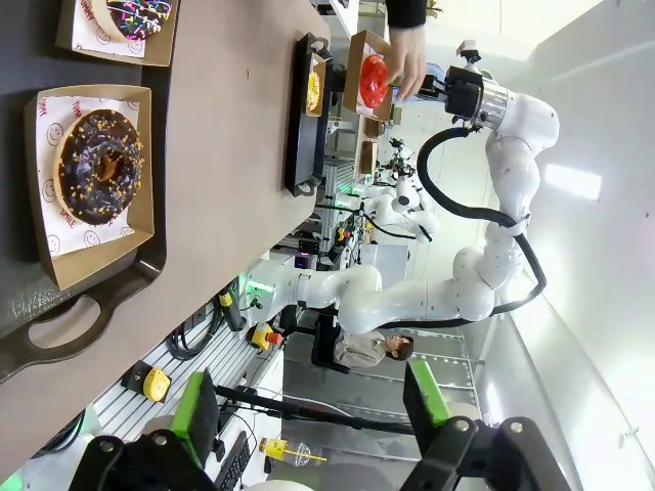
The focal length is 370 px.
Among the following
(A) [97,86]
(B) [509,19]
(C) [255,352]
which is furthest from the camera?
(B) [509,19]

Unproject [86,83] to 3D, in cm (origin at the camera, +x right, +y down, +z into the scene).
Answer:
(-19.9, -14.4, 24.7)

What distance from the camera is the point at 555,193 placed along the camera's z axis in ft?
9.719

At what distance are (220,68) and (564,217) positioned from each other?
126.36 inches

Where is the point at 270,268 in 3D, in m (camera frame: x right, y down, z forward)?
(-0.152, 0.048, 1.113)

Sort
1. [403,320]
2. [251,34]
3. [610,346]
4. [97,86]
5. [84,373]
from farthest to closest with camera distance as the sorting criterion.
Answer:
[610,346] → [403,320] → [251,34] → [84,373] → [97,86]

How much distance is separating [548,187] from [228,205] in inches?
137.88

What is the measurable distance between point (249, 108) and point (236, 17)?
0.164 m

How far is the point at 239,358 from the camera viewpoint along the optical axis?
1.125m

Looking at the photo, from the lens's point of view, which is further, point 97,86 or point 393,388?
point 393,388

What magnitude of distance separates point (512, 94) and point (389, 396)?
397.2 centimetres

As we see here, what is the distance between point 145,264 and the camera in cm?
37.0

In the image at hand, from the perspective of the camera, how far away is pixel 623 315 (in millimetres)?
1710

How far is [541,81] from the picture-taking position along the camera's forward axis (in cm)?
328.3

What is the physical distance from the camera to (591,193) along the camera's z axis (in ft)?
7.544

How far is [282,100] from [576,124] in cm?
303.0

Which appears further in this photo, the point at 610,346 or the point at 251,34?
the point at 610,346

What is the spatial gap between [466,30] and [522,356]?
3.699 m

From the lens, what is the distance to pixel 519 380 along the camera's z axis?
121.70 inches

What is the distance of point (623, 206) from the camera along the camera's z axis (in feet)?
6.050

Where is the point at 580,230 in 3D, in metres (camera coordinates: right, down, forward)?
(2.055, -0.175, 2.431)

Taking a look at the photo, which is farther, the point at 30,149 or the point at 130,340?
the point at 130,340

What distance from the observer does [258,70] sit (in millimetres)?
600
